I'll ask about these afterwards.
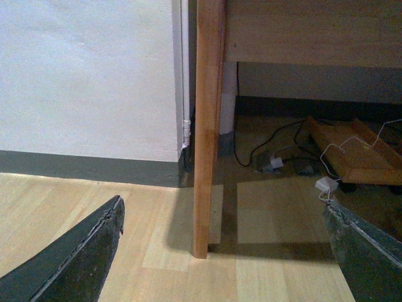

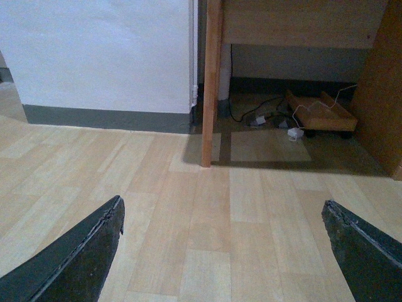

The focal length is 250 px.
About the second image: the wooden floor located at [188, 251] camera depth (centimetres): 69.8
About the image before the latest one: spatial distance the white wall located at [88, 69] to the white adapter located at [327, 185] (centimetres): 90.8
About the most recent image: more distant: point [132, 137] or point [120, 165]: point [132, 137]
